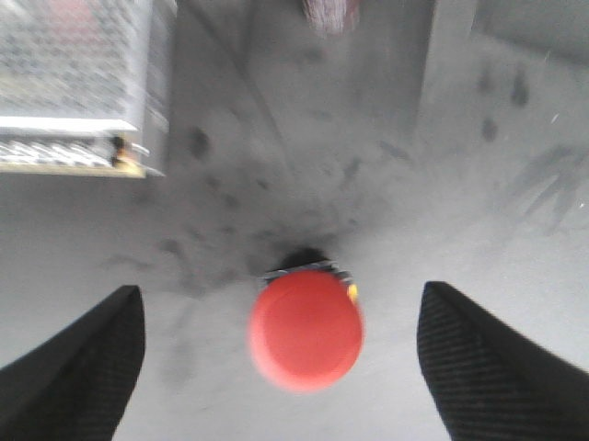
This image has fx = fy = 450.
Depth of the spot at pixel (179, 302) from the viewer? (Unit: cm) ~23.7 centimetres
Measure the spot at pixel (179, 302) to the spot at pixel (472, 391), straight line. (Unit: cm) ~17.0 centimetres
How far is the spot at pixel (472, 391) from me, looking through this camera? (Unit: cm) ~9.5 centimetres
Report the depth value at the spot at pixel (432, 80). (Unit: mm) ~240 millimetres
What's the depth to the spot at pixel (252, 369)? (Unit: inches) ~9.2 inches
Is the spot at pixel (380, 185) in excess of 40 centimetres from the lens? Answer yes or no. No
